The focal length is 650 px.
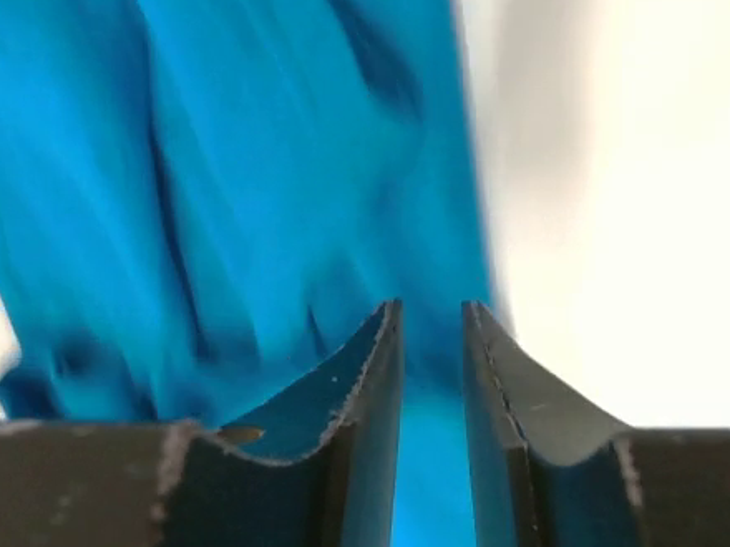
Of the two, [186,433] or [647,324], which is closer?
[186,433]

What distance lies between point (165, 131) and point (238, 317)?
0.218 ft

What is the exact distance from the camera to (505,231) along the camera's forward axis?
187mm

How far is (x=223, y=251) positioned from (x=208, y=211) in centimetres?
1.4

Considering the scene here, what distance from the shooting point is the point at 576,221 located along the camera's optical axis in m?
0.18

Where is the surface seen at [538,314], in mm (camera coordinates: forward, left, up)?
(193, -52, -12)

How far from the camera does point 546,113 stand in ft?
0.55

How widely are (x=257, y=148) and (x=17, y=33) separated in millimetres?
87

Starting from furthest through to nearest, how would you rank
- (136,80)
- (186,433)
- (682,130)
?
(136,80) > (682,130) > (186,433)

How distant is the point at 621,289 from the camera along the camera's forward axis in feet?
0.59

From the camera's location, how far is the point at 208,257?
0.23 m

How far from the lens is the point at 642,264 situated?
0.573 feet

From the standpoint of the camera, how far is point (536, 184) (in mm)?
178

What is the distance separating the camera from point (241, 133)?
205mm

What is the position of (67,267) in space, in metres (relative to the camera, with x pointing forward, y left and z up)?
(0.254, 0.110, 0.002)

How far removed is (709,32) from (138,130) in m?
0.17

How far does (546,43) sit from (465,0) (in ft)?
0.08

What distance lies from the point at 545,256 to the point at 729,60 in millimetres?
70

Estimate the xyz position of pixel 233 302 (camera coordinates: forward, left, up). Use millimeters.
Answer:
(231, 45, -10)

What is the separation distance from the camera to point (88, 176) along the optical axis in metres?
0.23

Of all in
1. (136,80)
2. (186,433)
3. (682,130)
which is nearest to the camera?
(186,433)

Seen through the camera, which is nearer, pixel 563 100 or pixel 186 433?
pixel 186 433

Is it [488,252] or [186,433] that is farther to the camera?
[488,252]
